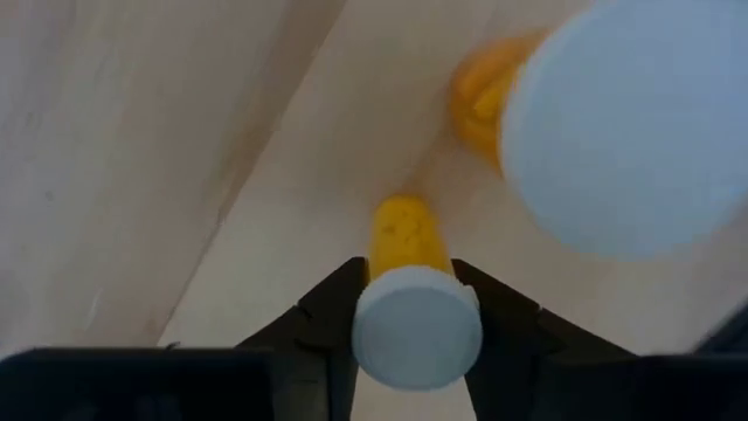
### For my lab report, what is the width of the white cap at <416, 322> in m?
0.024

